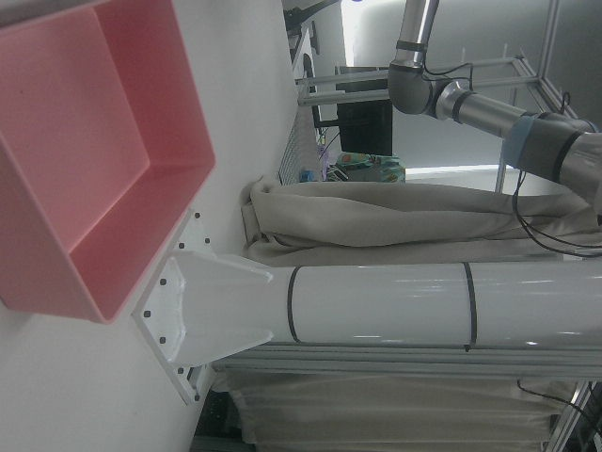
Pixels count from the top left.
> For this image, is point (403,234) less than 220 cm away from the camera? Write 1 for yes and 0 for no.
1
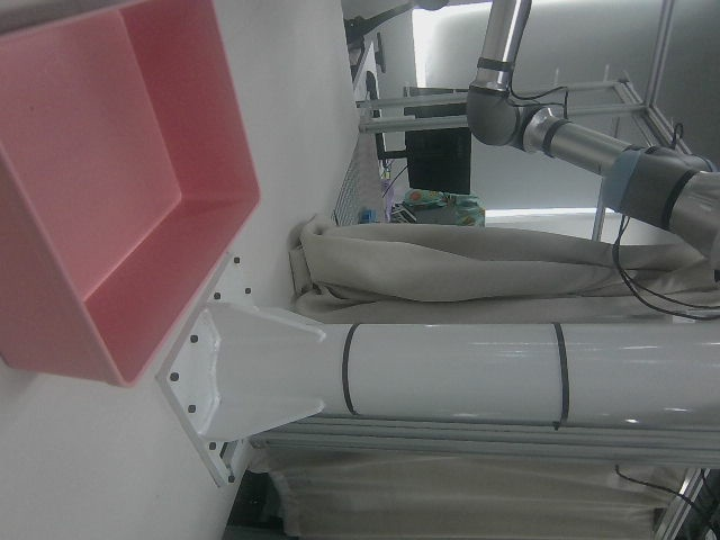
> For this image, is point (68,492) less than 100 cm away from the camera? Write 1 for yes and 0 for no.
1
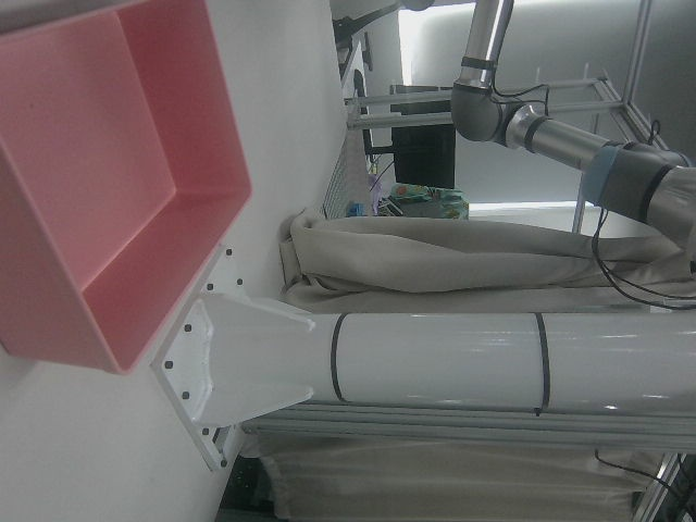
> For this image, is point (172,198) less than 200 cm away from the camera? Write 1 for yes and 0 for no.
1
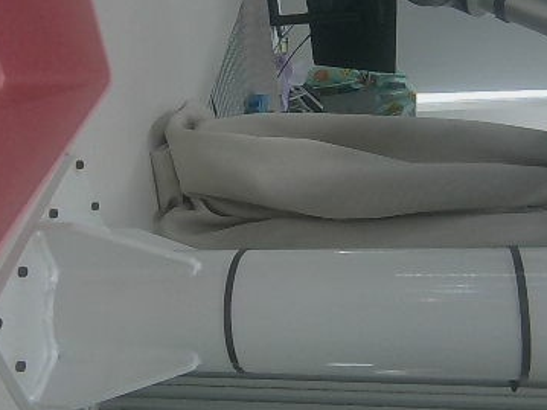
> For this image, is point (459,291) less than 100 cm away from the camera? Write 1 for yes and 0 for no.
1
